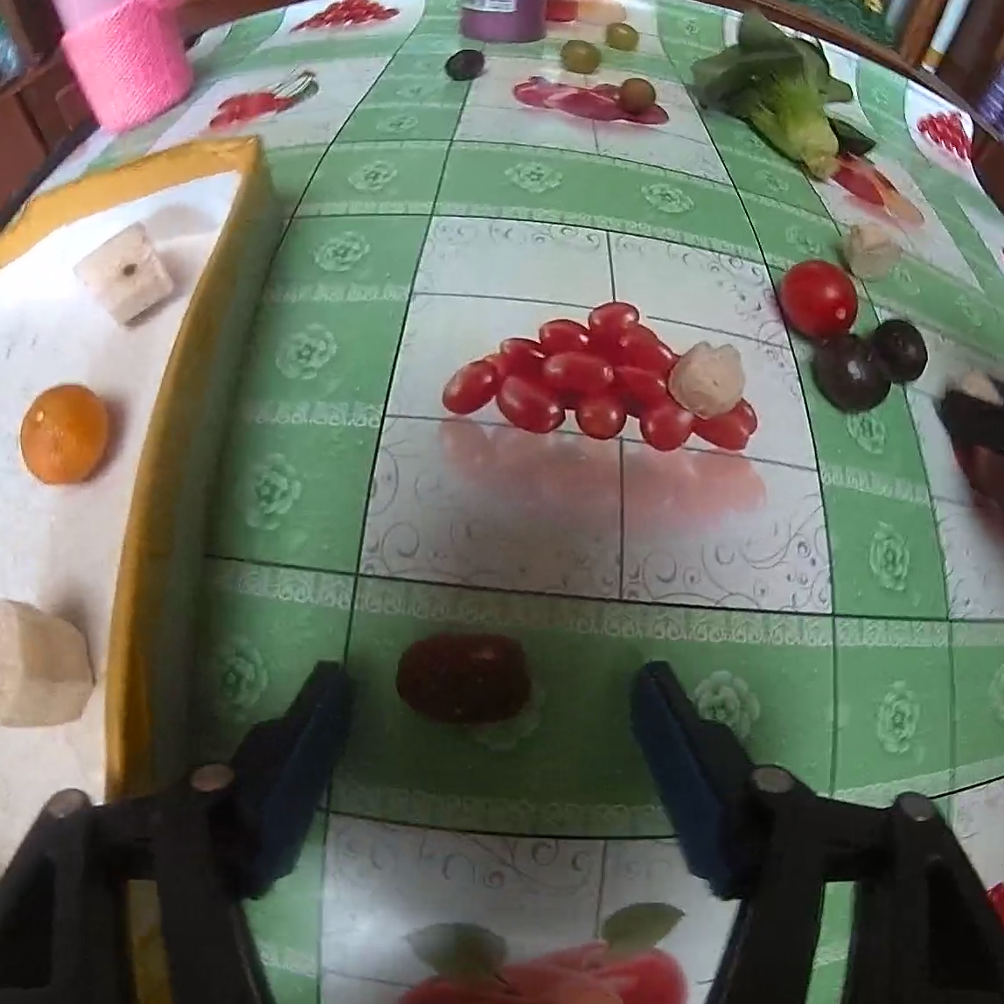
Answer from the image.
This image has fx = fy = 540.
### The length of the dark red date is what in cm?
3.0 cm

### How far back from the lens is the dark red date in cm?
11.0 cm

